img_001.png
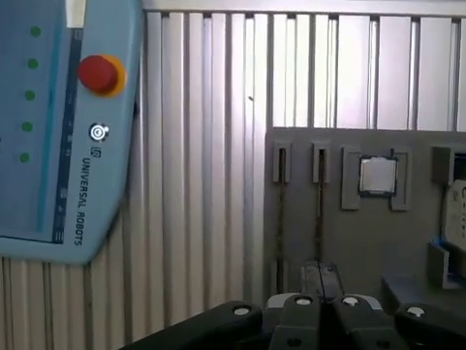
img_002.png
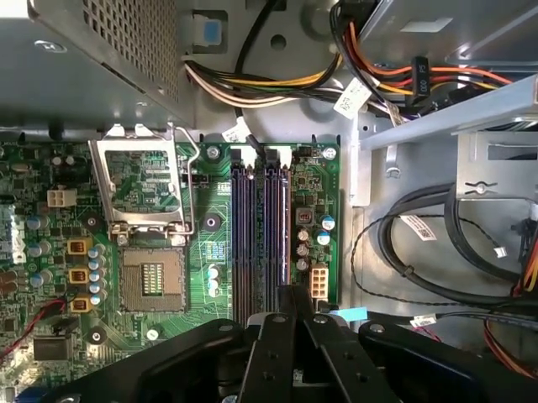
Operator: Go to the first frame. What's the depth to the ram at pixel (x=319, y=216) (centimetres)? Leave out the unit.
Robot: 36.5
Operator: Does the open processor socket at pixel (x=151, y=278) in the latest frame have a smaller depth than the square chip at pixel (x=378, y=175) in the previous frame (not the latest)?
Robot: Yes
